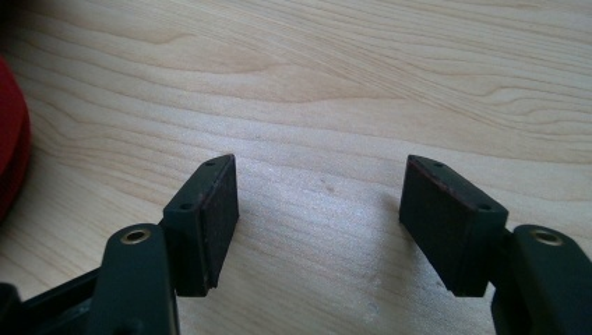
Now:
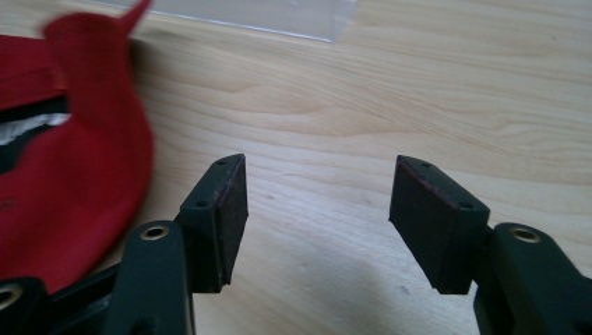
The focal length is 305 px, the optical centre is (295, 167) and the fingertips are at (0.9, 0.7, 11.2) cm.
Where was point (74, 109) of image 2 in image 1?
out of view
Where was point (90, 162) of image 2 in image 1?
out of view
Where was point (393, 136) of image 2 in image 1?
[362, 102]
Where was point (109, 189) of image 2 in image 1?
out of view
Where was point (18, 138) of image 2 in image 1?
out of view
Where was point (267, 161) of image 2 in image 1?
[199, 136]
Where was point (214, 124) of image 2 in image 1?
[129, 86]
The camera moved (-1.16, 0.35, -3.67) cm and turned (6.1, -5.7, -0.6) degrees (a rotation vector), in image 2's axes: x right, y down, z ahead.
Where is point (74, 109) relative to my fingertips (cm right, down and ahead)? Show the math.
In image 1: out of view, so can't triangulate
Estimated depth ≈ 17.3 cm
Right of the camera ≈ -12.7 cm
Down from the camera ≈ -3.3 cm
Offset = (right, down, depth) − fingertips = (-12.7, -3.3, 17.3) − (0.9, 0.7, 11.2) = (-13.6, -4.0, 6.1) cm
Between the fingers? no
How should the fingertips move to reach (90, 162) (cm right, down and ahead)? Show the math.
In image 1: out of view, so can't triangulate
Estimated depth ≈ 16.1 cm
Right of the camera ≈ -11.0 cm
Down from the camera ≈ -0.2 cm
Offset = (right, down, depth) − fingertips = (-11.0, -0.2, 16.1) − (0.9, 0.7, 11.2) = (-11.9, -0.9, 4.9) cm
Between the fingers? no
